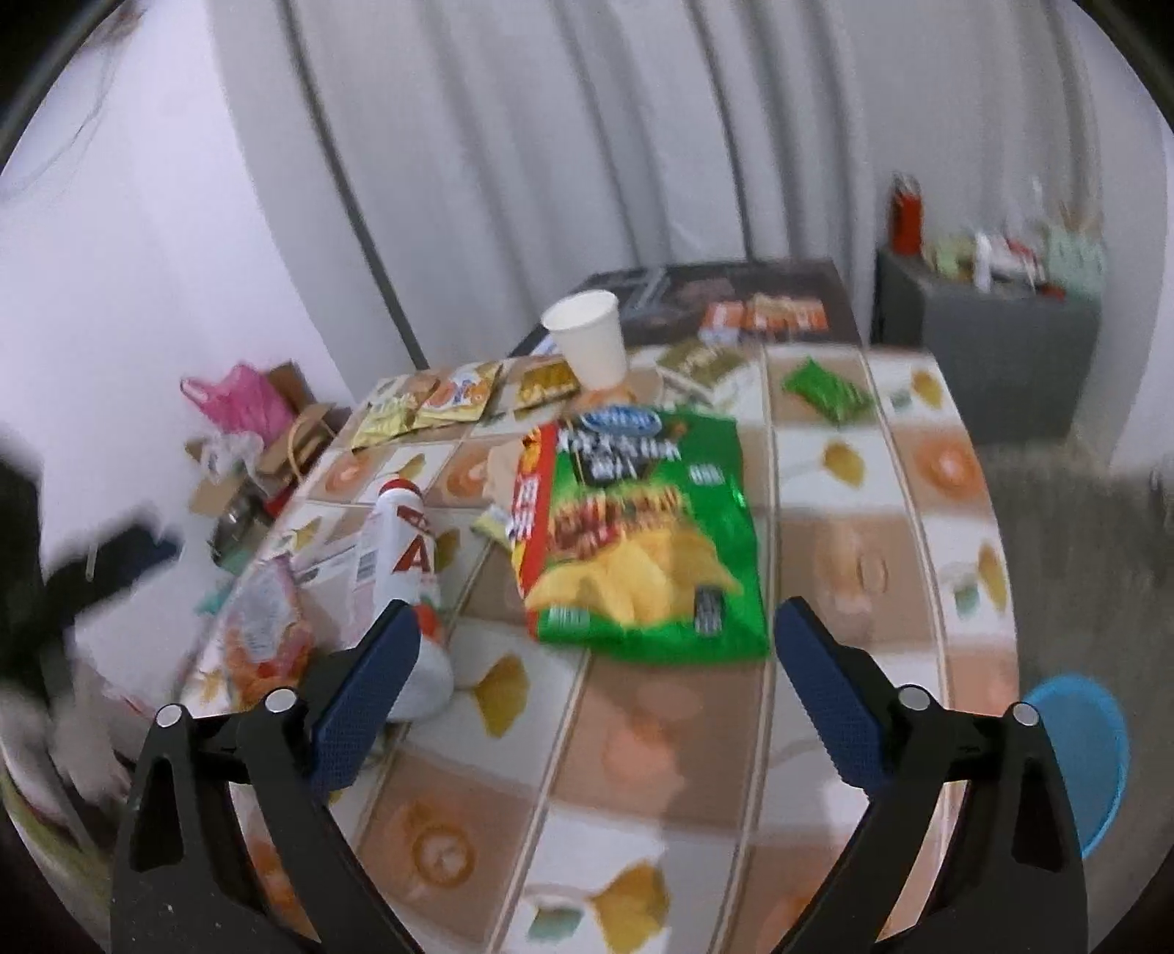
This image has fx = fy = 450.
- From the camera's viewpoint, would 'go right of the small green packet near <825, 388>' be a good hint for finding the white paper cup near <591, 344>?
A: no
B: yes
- A
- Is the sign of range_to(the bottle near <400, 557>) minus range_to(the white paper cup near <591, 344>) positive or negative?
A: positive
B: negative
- B
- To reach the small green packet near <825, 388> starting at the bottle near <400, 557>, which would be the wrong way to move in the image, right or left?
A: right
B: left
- B
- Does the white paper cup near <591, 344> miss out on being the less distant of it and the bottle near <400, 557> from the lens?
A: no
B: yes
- B
